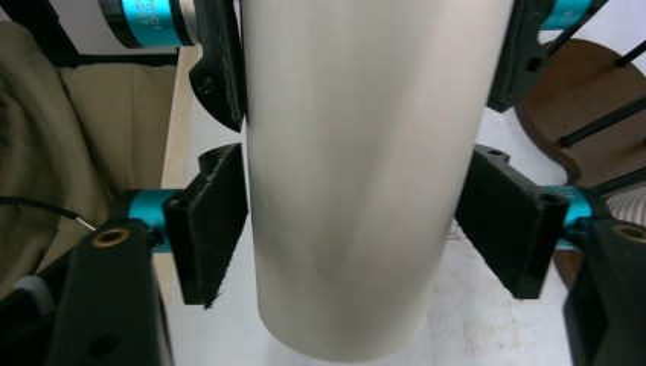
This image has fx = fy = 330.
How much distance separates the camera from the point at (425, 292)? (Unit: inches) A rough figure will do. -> Approximately 3 inches.
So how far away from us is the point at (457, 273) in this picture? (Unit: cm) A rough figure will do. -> Approximately 19 centimetres.
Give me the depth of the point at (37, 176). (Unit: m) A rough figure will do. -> Approximately 0.25 metres.
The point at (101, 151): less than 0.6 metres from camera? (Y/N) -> Y.
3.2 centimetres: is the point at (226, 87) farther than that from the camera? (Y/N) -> Y.
